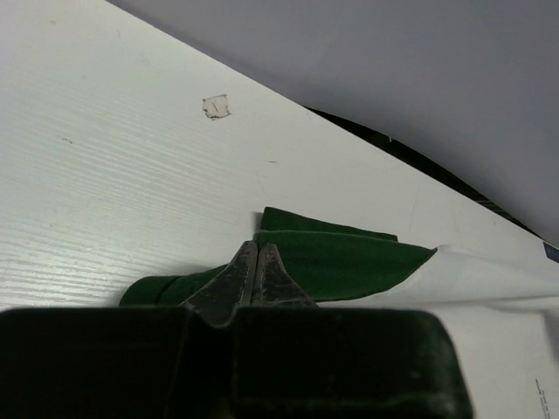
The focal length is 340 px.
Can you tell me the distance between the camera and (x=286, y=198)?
1.040 ft

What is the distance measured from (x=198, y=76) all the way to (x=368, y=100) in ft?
0.703

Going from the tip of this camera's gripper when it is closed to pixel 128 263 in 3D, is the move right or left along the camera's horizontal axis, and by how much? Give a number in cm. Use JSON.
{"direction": "left", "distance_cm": 8.8}

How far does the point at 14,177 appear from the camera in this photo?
200mm

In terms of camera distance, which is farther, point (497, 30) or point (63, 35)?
point (497, 30)

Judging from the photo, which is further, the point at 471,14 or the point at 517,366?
the point at 517,366

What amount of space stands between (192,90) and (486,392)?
0.462m

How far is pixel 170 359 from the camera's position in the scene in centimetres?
3.7

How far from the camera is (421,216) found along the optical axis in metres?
0.441

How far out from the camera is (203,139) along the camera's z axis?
28.5 cm

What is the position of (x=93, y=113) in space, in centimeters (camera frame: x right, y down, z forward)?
(-12.6, -6.9, 23.8)

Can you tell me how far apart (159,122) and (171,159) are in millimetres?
31

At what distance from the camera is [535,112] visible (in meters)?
0.410

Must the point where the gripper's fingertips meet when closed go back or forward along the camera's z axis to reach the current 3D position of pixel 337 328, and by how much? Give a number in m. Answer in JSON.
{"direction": "back", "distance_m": 0.116}

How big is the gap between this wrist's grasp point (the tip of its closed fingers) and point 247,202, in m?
0.144

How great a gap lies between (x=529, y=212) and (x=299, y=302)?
73.7cm

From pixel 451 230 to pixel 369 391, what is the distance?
0.506 metres

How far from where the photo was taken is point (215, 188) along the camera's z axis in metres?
0.277

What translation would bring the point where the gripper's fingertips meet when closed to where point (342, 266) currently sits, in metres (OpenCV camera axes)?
(0.046, 0.014, 0.048)

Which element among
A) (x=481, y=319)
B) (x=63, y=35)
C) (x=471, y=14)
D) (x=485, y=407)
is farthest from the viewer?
(x=481, y=319)

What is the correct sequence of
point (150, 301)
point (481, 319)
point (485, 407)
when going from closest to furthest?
1. point (150, 301)
2. point (485, 407)
3. point (481, 319)

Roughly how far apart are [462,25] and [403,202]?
19.7cm

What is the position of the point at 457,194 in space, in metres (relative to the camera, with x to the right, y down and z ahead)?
(0.280, -0.028, 0.518)

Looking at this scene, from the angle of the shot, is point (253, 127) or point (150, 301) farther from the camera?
point (253, 127)

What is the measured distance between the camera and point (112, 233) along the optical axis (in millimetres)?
221

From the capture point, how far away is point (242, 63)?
33.8 centimetres

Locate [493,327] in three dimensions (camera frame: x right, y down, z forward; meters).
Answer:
(0.293, 0.153, 0.451)
